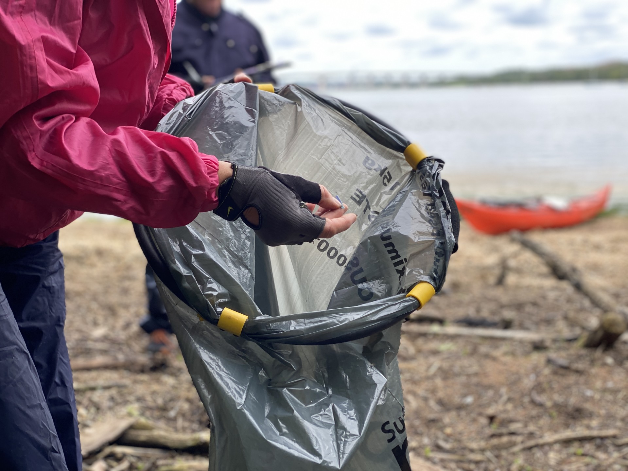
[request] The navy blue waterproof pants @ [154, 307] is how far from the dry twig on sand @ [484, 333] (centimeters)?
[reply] 144.2 cm.
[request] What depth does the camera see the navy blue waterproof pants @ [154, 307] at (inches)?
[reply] 150.3 in.
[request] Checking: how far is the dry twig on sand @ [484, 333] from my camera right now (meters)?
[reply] 4.010 m.
